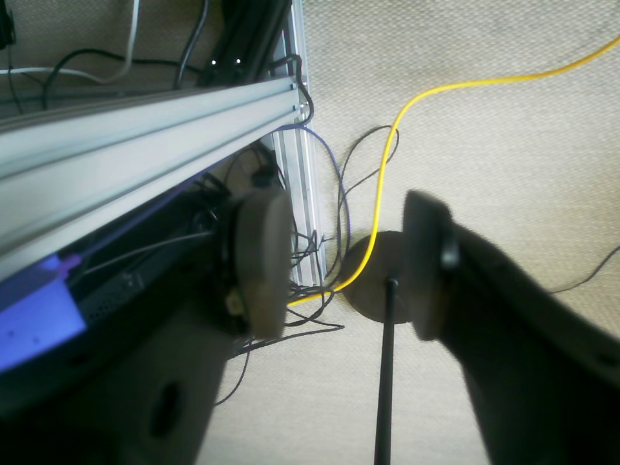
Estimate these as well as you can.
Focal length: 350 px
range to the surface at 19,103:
0.797 metres
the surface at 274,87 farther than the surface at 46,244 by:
0.276 metres
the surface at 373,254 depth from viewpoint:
0.699 metres
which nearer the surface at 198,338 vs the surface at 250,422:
the surface at 198,338
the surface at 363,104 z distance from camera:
0.608 metres
